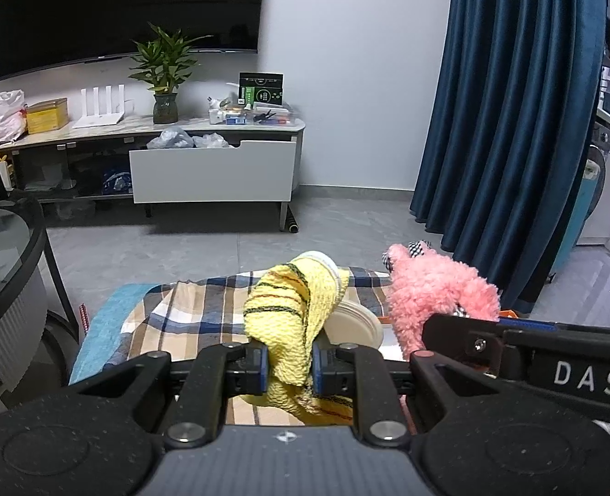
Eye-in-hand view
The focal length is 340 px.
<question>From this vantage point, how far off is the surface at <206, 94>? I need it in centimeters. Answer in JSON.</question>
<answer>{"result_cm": 118.3}</answer>
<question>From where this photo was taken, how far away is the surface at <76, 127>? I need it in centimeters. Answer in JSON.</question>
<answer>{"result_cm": 99.3}</answer>
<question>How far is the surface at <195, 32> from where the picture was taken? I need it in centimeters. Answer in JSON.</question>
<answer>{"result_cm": 99.2}</answer>
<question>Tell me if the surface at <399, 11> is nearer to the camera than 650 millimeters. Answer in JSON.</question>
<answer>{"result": false}</answer>
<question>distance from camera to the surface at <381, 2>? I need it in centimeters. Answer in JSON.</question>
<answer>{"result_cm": 109.1}</answer>
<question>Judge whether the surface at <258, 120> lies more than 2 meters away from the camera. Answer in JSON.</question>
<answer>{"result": false}</answer>
